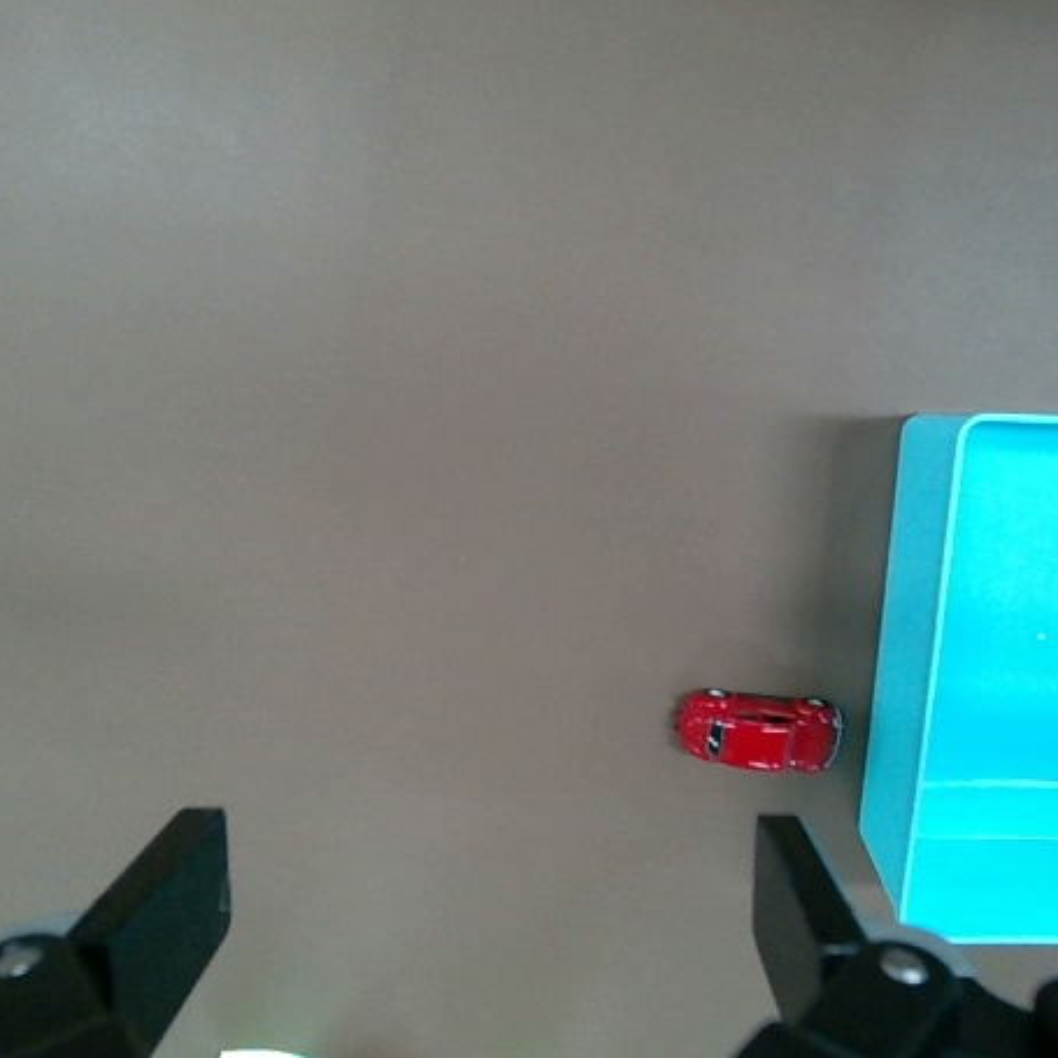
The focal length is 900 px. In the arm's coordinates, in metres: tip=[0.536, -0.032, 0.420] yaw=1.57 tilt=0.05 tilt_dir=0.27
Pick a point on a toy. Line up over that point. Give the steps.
Toy: pixel (735, 731)
Going straight down, the gripper lands at: (526, 487)
Offset right in the image ≈ 0.133 m
Offset up in the image ≈ -0.158 m
Image right, in the arm's axes = (cos(yaw), sin(yaw)) = (cos(1.57), sin(1.57)) = (0.001, 1.000)
Image up, in the arm's axes = (-sin(yaw), cos(yaw)) = (-1.000, 0.001)
Move = offset right × image right + offset up × image up = 0.133 × (0.001, 1.000) + (-0.158) × (-1.000, 0.001) = (0.158, 0.133) m
Target = tip + move = (0.536, -0.032) + (0.158, 0.133) = (0.694, 0.101) m
Length of the move = √(0.158² + 0.133²) = 0.207 m
Lined up already (within 0.02 m)? 0.207 ≥ 0.02, so no
